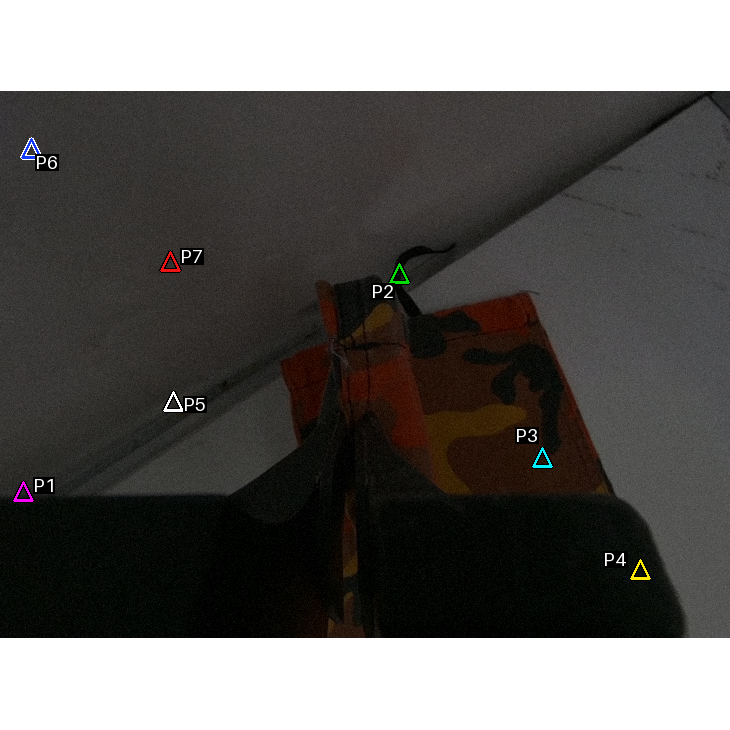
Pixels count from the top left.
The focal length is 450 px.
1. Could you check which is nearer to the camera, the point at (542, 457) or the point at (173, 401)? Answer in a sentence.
I'd say the point at (542, 457).
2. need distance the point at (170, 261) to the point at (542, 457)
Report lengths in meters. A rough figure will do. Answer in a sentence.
It's about 0.25 metres.
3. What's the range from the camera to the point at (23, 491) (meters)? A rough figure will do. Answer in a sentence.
I'd estimate 0.35 metres.
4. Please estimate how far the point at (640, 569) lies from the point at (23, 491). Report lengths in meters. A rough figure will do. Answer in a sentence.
They're about 0.44 metres apart.
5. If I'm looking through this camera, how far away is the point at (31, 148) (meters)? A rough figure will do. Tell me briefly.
Roughly 0.12 metres.
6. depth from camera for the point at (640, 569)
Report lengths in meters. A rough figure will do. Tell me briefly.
Roughly 0.03 metres from the viewpoint.
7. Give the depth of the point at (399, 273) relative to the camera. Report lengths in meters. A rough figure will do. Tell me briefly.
Close to 0.31 metres.
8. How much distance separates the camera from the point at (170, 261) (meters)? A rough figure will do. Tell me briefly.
Roughly 0.19 metres from the viewpoint.
